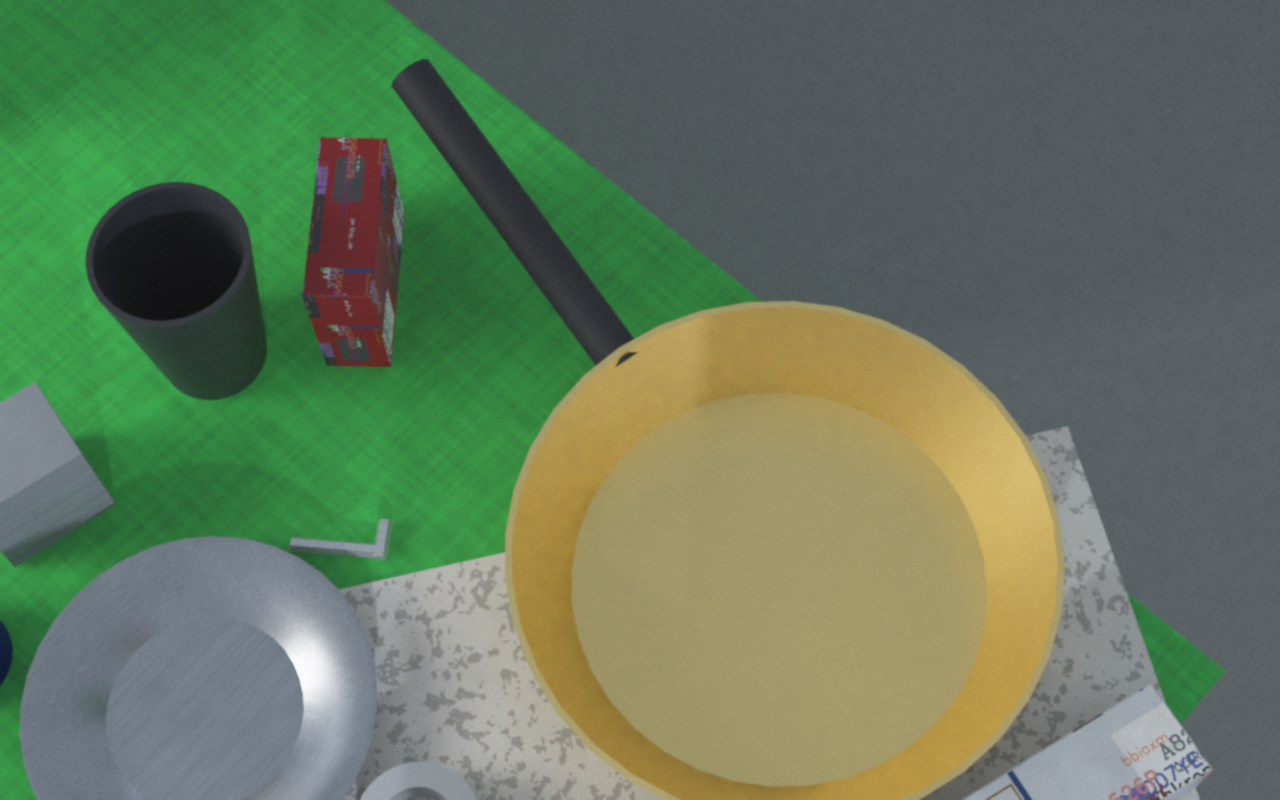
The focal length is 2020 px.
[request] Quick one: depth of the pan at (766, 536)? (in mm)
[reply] 913 mm
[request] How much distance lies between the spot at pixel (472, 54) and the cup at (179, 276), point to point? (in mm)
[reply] 849 mm
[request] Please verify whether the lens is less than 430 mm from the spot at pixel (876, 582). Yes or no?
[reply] no
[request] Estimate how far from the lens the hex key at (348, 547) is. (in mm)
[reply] 913 mm
